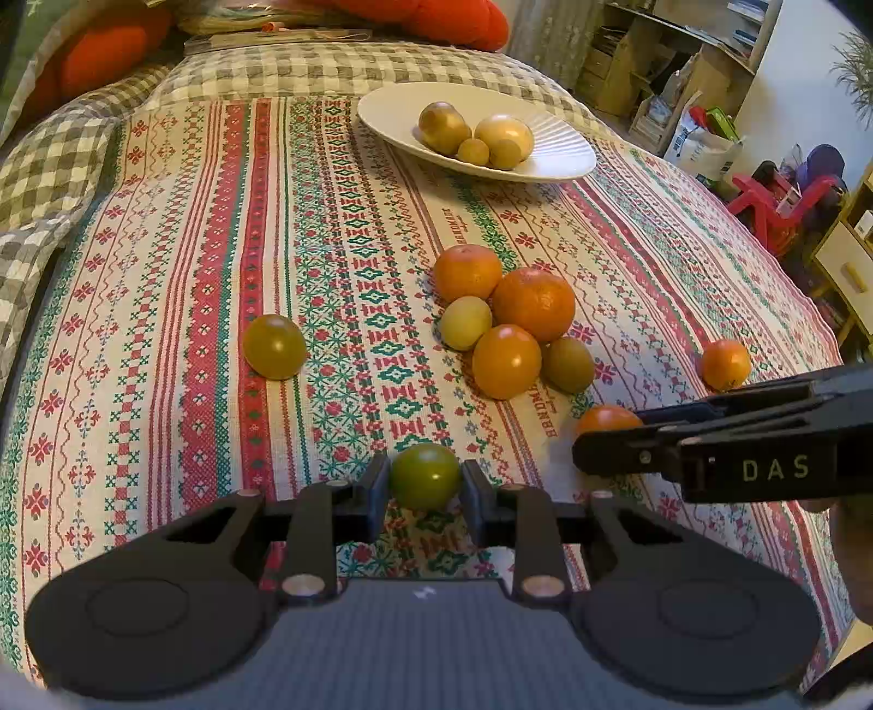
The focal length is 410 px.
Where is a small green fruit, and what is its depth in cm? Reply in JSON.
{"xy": [424, 474], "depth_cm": 13.0}
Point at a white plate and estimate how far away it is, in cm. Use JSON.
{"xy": [568, 159], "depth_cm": 28.7}
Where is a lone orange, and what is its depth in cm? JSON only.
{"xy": [725, 364], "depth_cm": 20.1}
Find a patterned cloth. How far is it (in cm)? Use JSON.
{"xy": [190, 306], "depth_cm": 18.7}
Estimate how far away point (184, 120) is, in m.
0.255
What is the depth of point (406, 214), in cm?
25.3
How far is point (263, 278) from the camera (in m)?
0.203
